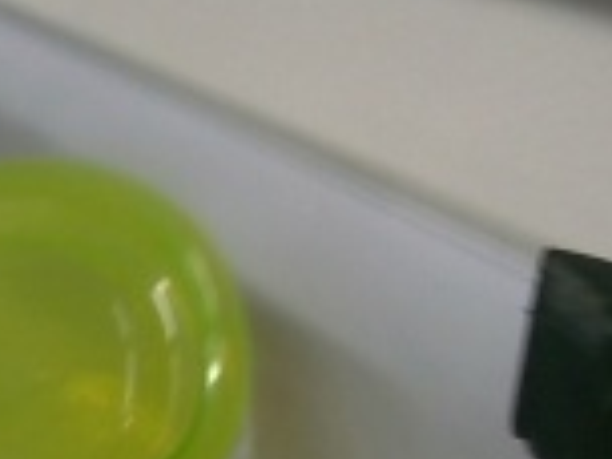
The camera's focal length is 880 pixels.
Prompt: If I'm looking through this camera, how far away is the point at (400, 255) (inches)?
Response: about 9.4 in

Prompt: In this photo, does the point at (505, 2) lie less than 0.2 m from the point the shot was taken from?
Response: no

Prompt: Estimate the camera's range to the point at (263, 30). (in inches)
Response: about 11.3 in

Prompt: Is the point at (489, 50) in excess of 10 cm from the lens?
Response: yes

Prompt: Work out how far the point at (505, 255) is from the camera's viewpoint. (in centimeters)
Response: about 23.0 cm

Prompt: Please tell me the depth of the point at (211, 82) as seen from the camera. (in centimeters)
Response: about 27.4 cm

